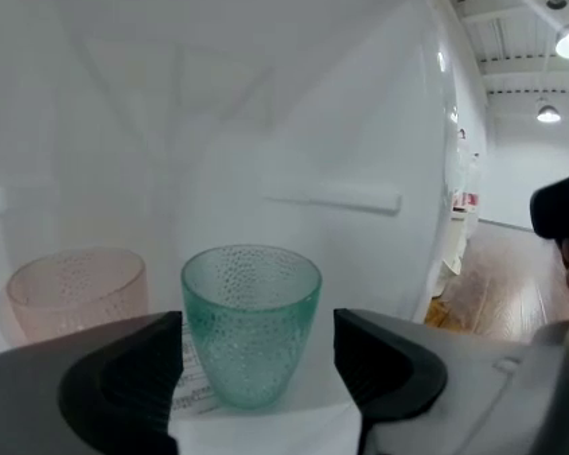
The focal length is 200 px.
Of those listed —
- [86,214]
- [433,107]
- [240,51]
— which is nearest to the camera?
[433,107]

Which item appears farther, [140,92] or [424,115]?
[140,92]

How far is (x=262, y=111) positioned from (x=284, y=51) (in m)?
0.068

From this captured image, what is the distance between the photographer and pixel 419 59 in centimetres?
9.6

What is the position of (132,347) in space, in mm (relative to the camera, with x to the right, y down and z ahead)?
(-46, 39, 48)

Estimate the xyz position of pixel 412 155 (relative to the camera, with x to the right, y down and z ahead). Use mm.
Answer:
(82, -44, 116)

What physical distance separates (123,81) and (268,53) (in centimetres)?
14.7

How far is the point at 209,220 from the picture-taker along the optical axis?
0.628 ft

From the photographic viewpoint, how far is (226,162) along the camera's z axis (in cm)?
18.8

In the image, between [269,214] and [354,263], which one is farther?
[269,214]

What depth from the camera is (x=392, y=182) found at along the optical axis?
0.418 ft

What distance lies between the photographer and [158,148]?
148mm

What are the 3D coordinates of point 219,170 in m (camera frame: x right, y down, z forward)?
(-0.063, -0.056, 0.186)

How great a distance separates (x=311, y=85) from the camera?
0.519 feet

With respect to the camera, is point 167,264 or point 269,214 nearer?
point 167,264

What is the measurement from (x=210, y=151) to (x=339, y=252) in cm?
14.8

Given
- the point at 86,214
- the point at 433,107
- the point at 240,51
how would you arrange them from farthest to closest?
the point at 240,51 → the point at 86,214 → the point at 433,107

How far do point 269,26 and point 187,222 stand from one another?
226mm

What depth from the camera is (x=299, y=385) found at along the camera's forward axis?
0.144m

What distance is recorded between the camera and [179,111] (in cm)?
14.9

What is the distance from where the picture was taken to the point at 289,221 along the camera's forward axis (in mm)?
201

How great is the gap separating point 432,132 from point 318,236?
4.56 inches

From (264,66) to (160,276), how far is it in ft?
0.796
